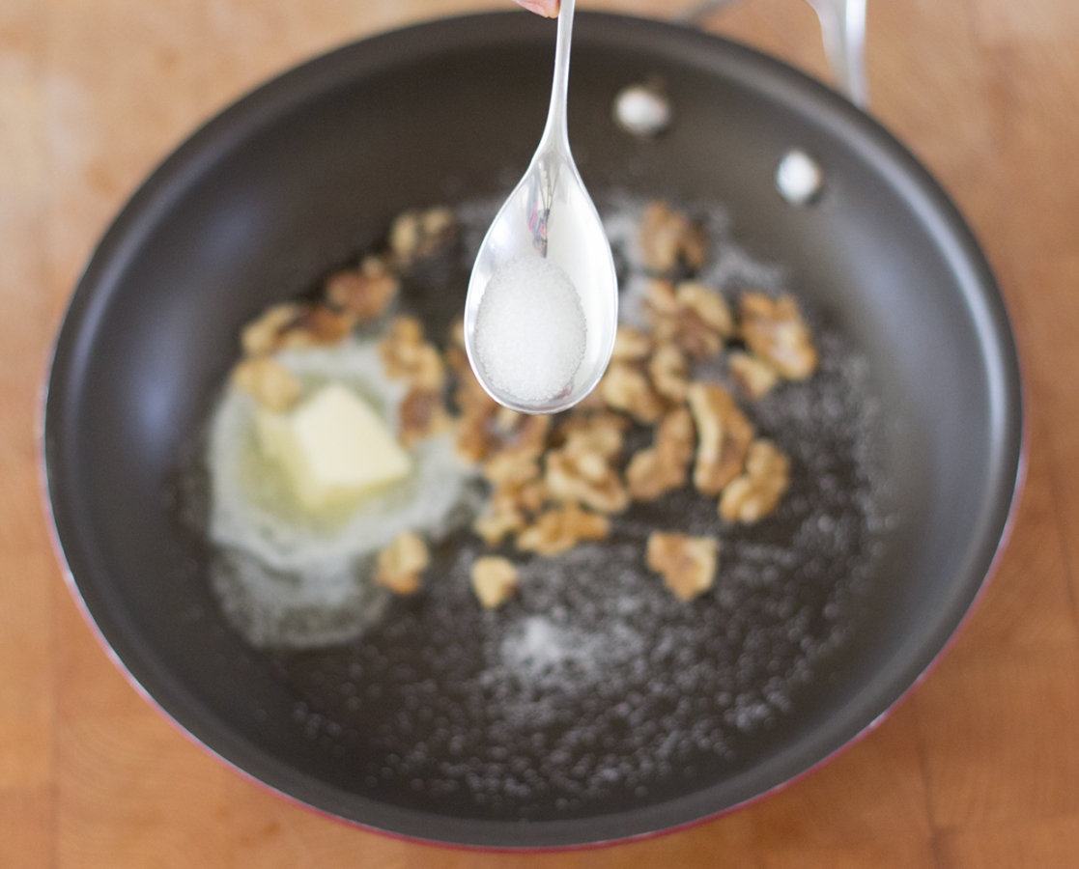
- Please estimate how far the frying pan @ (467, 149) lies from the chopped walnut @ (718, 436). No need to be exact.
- 4in.
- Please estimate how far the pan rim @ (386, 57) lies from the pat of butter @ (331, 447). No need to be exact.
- 4in.
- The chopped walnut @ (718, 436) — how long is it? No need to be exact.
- 1in.
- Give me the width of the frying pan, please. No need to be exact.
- 10in.
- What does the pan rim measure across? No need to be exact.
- 9in.
